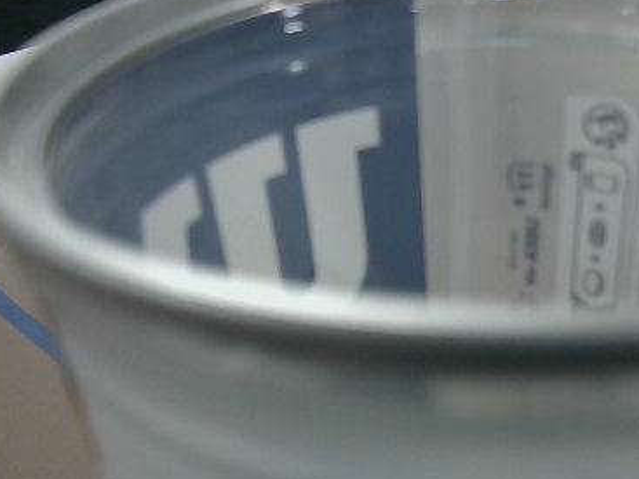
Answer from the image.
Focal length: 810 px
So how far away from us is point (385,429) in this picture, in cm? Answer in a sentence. It's 7.8 cm away.
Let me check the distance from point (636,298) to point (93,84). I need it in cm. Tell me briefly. 12.3 cm
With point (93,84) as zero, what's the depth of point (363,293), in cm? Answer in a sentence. Point (363,293) sits 3.9 cm further back.
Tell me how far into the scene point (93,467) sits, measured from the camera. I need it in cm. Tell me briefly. Roughly 32.5 cm from the viewpoint.
